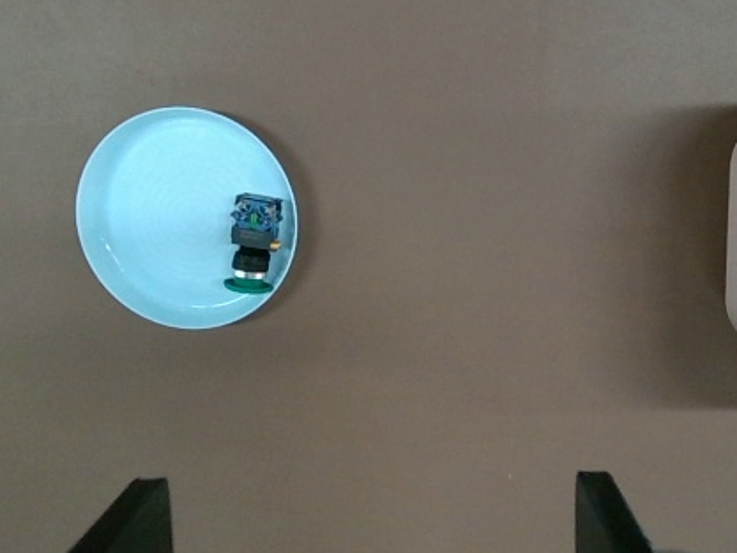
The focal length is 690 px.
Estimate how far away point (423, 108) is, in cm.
55.2
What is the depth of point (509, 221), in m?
0.565
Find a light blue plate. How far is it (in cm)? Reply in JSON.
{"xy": [165, 175], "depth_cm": 57.2}
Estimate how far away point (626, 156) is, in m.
0.550
